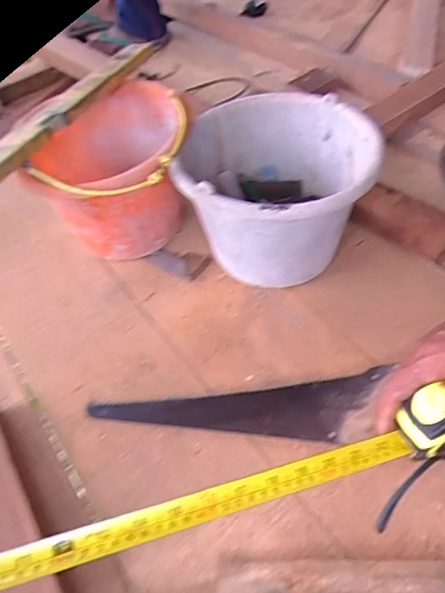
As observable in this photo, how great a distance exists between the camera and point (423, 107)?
0.95 m

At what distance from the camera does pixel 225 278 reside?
703mm

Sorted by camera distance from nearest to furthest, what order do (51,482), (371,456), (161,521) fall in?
(161,521)
(371,456)
(51,482)

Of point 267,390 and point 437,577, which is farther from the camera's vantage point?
point 267,390

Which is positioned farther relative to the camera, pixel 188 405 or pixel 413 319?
pixel 413 319

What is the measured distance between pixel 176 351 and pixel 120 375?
0.268 ft

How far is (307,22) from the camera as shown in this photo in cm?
130.7

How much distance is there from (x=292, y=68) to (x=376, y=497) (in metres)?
0.93

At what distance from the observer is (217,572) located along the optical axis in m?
0.46

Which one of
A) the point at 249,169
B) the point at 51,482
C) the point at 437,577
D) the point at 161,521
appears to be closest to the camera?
the point at 161,521

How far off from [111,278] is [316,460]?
463 mm

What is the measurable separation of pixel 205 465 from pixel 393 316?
0.33m

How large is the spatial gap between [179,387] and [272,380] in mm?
120

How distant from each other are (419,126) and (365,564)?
0.82 metres

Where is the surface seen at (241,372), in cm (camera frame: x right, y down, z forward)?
(2.5, 10.0, 60.5)

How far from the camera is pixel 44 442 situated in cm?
55.6

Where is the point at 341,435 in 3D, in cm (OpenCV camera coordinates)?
(13.7, 16.0, 52.6)

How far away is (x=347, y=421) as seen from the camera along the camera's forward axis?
53.2 cm

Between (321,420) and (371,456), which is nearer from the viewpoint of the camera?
(371,456)

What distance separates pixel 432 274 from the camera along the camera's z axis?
691mm

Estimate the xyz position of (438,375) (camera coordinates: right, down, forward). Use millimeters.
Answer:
(169, 62, 360)

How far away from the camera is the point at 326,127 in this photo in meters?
0.68

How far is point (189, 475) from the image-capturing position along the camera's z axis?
0.53 metres
